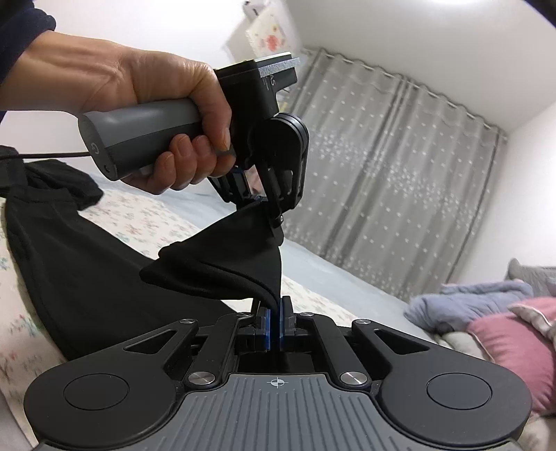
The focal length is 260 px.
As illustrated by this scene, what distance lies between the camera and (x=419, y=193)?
2196 mm

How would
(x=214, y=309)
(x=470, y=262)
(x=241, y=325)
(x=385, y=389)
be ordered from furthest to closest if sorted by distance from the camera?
1. (x=470, y=262)
2. (x=214, y=309)
3. (x=241, y=325)
4. (x=385, y=389)

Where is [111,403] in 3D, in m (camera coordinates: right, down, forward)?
(-0.038, 0.037, 0.038)

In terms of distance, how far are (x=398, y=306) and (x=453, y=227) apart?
1.525 meters

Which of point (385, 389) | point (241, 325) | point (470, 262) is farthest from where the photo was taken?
point (470, 262)

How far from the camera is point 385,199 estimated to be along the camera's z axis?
7.469ft

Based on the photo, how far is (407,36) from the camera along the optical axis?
62.92 inches

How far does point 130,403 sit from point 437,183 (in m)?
2.680

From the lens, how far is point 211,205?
47.70 inches

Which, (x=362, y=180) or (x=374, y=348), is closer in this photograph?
(x=374, y=348)

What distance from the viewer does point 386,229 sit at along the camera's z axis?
2.273 metres

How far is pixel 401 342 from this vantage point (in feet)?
0.236

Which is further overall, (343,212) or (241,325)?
(343,212)

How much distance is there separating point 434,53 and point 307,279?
7.963 feet

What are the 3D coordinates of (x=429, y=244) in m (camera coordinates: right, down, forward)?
(1.395, 0.067, 2.145)

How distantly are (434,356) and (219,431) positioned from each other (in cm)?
5.9

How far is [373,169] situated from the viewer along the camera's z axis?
2285 millimetres

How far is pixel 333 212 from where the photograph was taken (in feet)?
7.902

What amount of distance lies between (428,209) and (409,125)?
889 millimetres

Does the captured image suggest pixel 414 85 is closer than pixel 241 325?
No

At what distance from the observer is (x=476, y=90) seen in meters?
1.669

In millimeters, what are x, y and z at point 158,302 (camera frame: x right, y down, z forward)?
(-156, 82, 288)

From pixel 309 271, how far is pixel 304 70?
2659 mm
